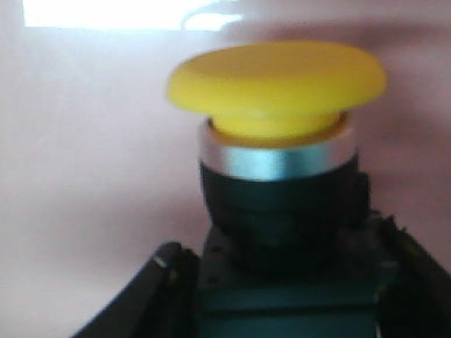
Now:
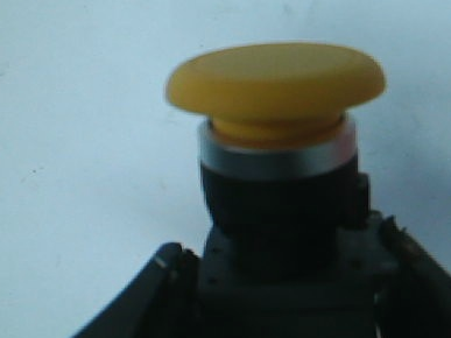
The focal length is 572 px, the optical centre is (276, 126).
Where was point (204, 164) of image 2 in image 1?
moved
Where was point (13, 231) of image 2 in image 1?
out of view
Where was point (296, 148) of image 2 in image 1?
moved
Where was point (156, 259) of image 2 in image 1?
on the gripper
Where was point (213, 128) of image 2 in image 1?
moved
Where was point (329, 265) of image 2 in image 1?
on the gripper
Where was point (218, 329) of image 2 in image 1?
on the gripper
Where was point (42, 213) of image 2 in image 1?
out of view
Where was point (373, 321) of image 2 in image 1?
on the gripper
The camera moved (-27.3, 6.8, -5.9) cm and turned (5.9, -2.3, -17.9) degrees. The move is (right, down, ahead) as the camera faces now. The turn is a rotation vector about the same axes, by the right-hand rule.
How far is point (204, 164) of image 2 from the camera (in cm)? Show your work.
Match in image 1: it moved, so can't triangulate
Depth ≈ 10.2 cm
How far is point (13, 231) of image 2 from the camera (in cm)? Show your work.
Match in image 1: out of view, so can't triangulate
Depth ≈ 25.6 cm
